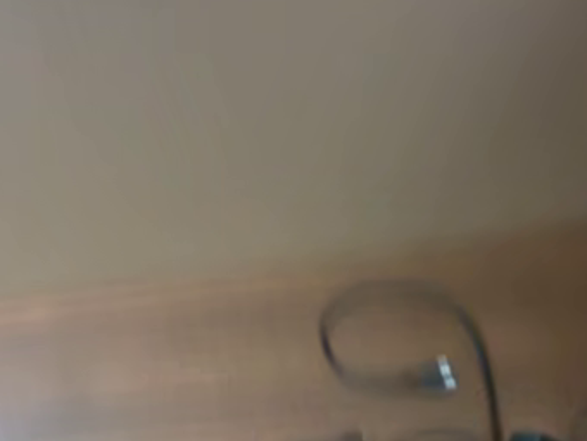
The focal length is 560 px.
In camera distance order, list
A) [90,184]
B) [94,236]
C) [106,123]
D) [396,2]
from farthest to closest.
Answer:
1. [94,236]
2. [90,184]
3. [106,123]
4. [396,2]

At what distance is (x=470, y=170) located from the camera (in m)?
0.692

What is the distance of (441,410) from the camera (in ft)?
1.852

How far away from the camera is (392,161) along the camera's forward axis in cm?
67.2

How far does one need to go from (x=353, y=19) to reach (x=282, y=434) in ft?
1.371

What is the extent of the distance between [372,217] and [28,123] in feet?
1.380

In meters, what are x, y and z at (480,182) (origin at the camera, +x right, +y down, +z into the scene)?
(0.225, -0.045, 0.705)

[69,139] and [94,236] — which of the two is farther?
[94,236]

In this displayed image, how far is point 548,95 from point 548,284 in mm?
215

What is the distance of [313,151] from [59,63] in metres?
0.287

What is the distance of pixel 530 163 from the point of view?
696mm

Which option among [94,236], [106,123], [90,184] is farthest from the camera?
[94,236]

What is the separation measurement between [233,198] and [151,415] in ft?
0.887

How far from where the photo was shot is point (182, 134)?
62.0 cm

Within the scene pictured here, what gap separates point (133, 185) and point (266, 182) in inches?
6.24

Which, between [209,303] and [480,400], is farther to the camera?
[209,303]

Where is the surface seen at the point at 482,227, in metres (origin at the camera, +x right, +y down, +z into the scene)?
(0.244, 0.010, 0.752)

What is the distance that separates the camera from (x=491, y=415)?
55.5 cm

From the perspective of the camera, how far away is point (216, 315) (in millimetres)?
697

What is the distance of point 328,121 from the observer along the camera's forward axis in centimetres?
63.0

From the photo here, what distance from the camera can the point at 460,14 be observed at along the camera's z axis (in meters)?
0.570

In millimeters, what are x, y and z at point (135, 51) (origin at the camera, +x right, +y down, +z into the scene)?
(-158, -168, 556)
